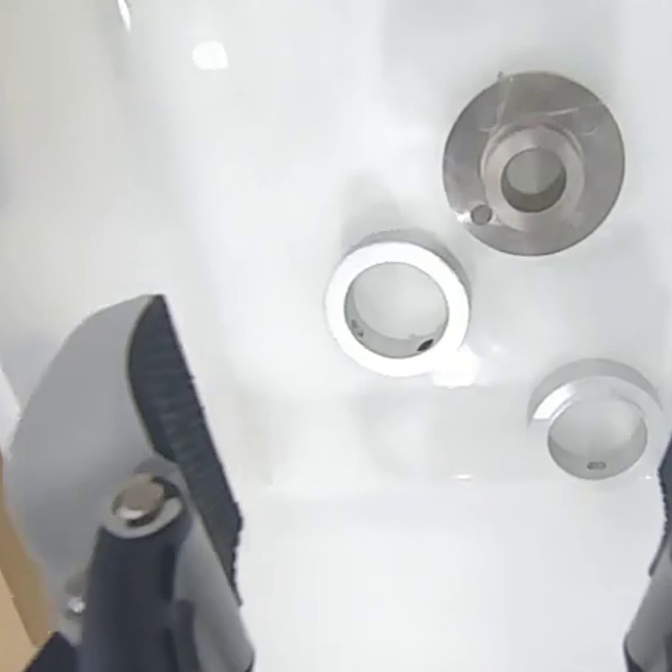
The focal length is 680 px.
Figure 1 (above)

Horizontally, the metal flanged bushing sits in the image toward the right.
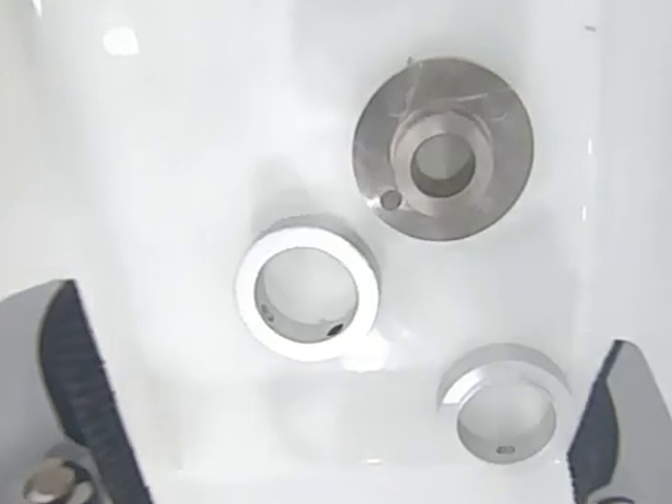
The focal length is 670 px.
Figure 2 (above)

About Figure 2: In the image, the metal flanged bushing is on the right.
